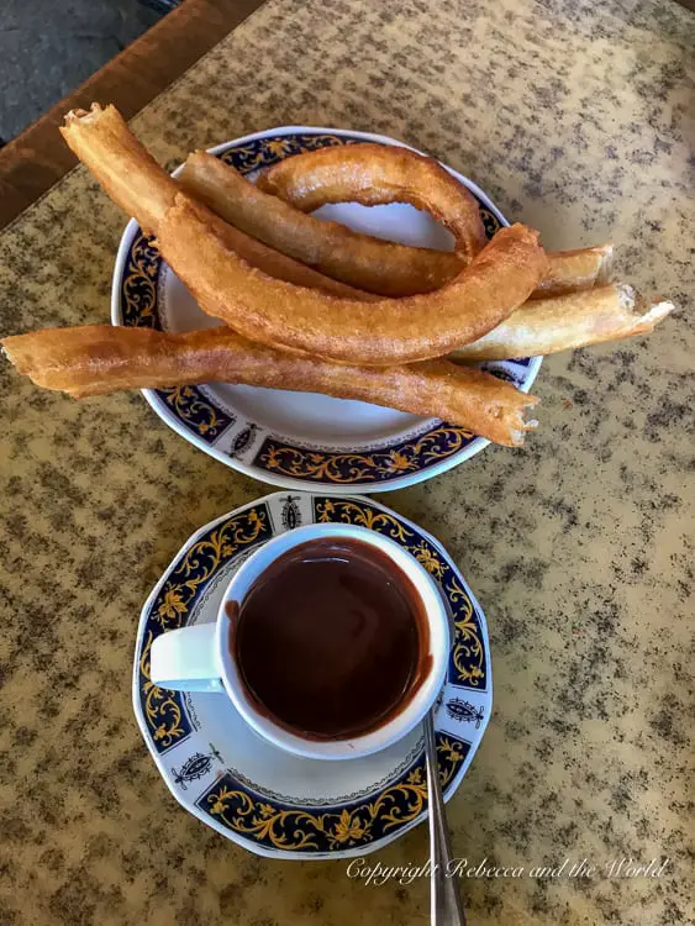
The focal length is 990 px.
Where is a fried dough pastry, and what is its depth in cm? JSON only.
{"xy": [316, 306], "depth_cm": 39.2}
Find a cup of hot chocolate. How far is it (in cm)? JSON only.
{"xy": [319, 642], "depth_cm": 37.7}
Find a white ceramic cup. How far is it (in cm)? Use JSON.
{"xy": [224, 677], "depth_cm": 34.8}
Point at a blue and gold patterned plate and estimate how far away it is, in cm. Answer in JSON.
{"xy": [300, 416], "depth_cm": 44.2}
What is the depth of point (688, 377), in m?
0.49
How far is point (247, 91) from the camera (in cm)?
52.0
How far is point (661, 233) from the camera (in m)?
0.52
